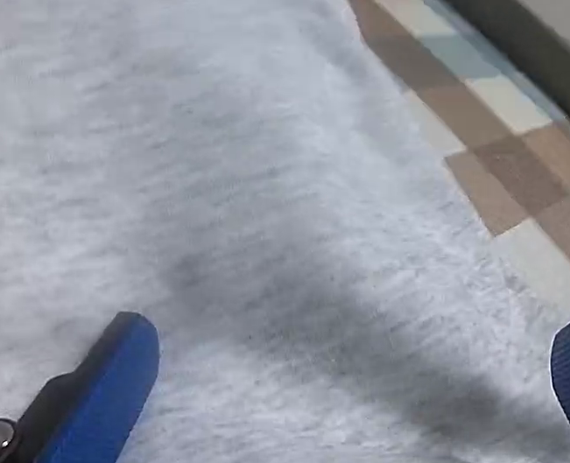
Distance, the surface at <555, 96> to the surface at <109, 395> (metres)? approx 0.412 m
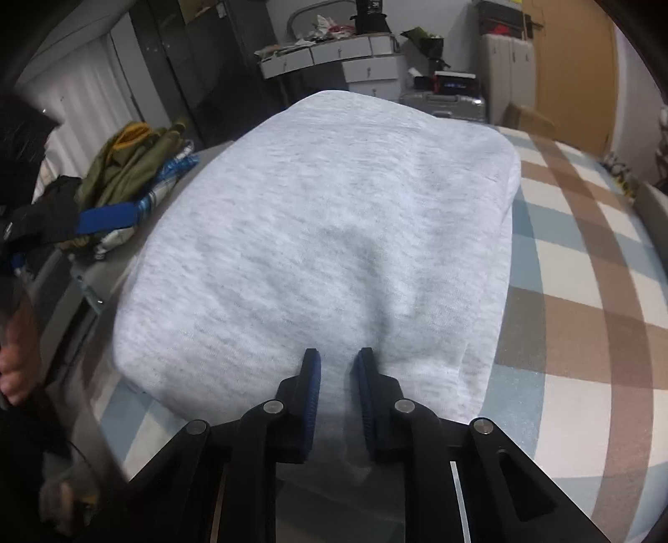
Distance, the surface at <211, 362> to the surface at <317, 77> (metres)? approx 1.961 m
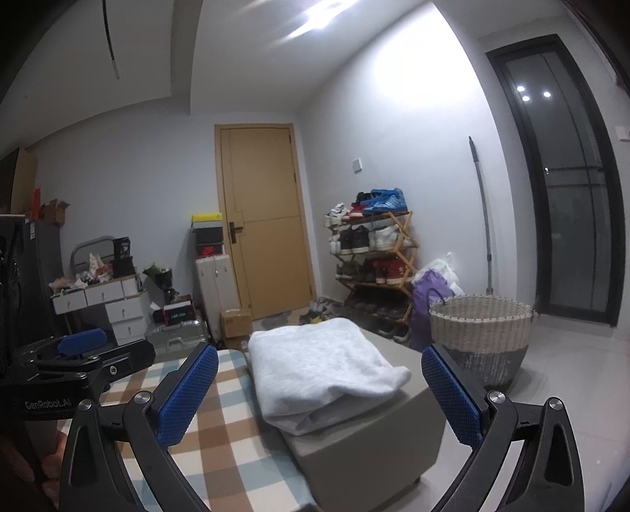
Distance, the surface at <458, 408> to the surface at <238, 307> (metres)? approx 1.796 m
